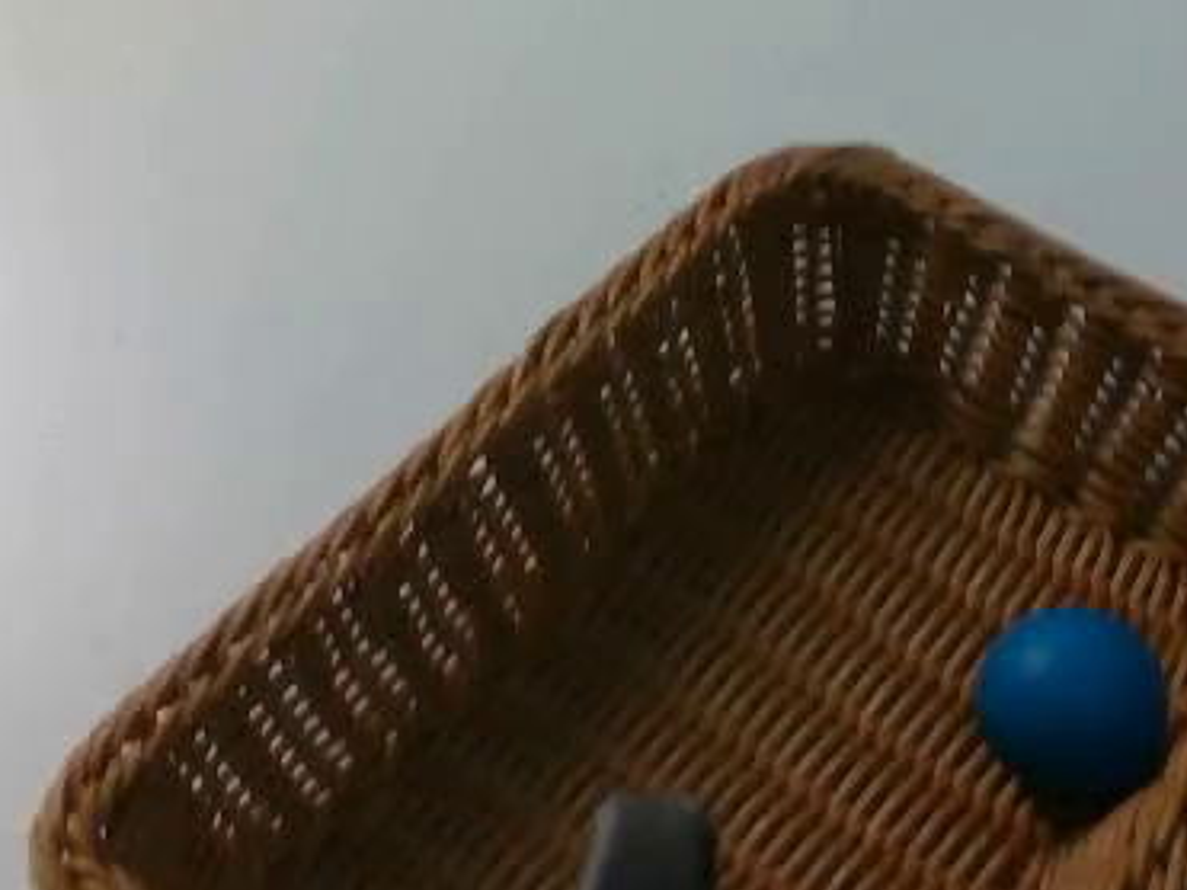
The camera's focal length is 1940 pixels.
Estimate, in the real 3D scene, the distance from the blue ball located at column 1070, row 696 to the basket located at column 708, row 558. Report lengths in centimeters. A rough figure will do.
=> ~11 cm
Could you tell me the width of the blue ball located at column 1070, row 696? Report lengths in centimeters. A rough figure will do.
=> ~4 cm
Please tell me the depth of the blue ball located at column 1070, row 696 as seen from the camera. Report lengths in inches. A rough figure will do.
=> ~18 in
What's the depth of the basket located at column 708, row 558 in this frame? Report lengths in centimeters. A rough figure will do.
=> ~52 cm
